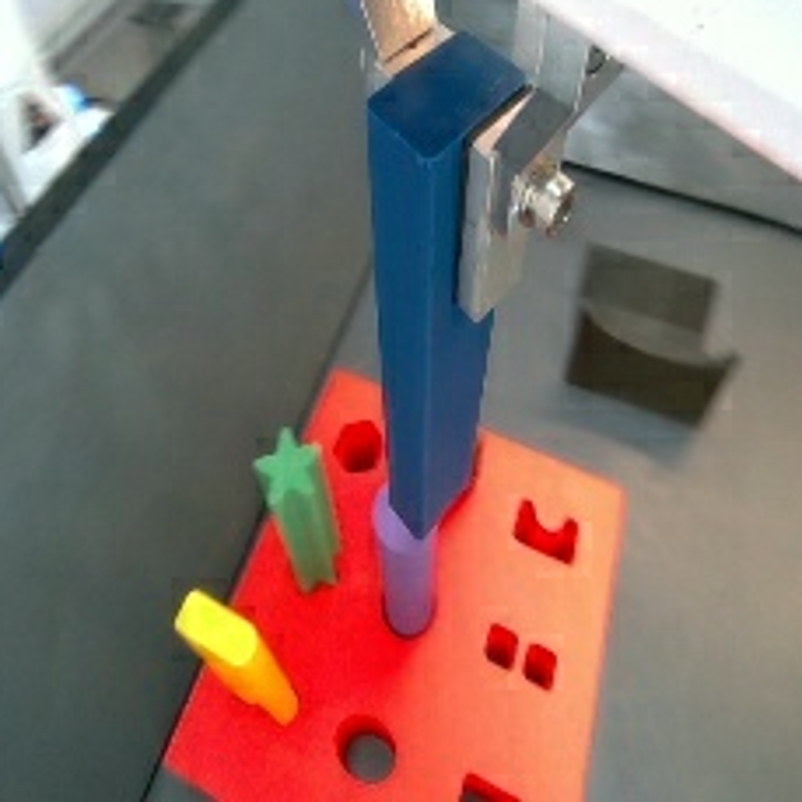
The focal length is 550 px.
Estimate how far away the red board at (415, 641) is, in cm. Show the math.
Real size ≈ 23.2 cm
Opposite edges: (246, 569), (594, 717)
Apparent size = √((594 − 246)² + (717 − 569)²) = 378 px
Depth = focal length × real size ÷ apparent size = 550 × 23.2 ÷ 378 = 33.8 cm
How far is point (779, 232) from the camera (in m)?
0.582
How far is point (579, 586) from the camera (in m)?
0.361
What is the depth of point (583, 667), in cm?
33.9
